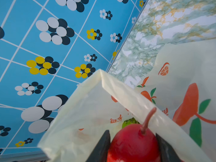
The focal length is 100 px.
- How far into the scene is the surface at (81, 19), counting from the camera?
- about 46.4 cm
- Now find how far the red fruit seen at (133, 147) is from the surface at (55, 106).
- about 58.9 cm
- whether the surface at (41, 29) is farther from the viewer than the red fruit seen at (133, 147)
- yes
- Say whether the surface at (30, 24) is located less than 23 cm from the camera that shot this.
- no
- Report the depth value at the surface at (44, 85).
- about 52.6 cm
